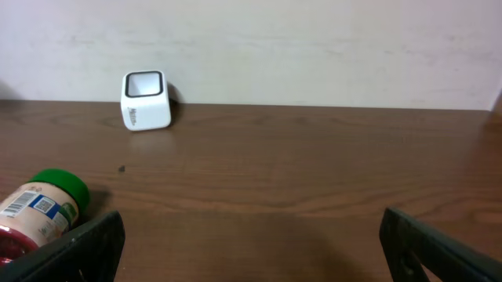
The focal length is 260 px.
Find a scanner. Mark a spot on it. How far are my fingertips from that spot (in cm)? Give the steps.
Where the fingertips would meet: pixel (248, 233), depth ~ 9.5 cm
Scanner: pixel (144, 99), depth ~ 47.5 cm
Ahead = object depth - fingertip depth = 47.5 - 9.5 = 38.0 cm
Right of the fingertips ~ -19.4 cm
Down from the fingertips ~ -11.0 cm
Total distance = sqrt(ahead**2 + right**2 + down**2) = sqrt(38.0**2 + (-19.4)**2 + (-11.0)**2) = 44.1 cm
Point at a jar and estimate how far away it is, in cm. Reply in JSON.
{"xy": [38, 207], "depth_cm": 24.4}
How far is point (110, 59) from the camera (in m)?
0.572
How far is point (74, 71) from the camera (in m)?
0.593
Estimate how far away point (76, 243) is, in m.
0.071
